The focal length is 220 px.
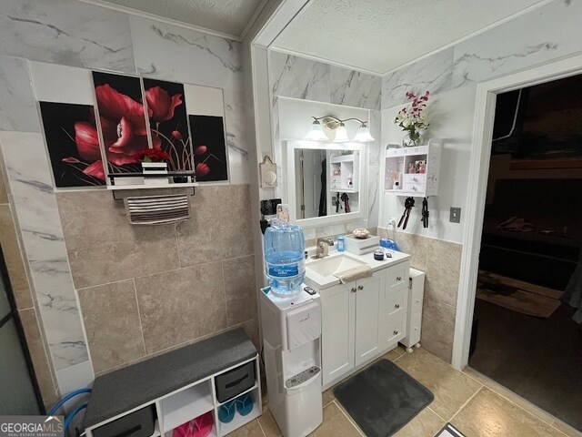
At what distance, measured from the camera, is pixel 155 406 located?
1282 mm

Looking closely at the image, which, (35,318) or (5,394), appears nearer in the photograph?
(5,394)

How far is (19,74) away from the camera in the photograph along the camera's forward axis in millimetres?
1041

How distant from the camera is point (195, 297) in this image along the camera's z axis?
1546 mm

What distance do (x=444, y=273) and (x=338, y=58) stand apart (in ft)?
6.45

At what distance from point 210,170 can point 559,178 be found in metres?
4.20

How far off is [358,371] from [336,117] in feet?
7.11

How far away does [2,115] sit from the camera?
1030 mm

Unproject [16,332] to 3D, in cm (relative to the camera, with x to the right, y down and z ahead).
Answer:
(-134, 56, 110)

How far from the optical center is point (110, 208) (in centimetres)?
127

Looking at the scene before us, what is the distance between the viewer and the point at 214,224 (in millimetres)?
1547

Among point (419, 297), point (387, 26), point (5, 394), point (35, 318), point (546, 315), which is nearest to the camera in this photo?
point (5, 394)

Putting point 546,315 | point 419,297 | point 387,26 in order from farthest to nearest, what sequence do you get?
1. point 546,315
2. point 419,297
3. point 387,26

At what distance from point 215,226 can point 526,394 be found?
8.28 ft

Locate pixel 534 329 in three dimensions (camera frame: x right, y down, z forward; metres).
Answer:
(2.44, 1.11, 2.25)

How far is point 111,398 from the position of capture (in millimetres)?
1195

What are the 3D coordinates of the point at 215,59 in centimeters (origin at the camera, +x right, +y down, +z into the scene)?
(-48, -102, 144)

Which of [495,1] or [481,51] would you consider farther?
[481,51]

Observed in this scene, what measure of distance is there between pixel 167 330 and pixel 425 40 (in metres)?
2.69

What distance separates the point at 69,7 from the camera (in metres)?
1.10

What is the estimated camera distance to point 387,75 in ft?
6.92

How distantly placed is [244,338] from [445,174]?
1974 millimetres

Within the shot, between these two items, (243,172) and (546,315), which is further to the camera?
(546,315)
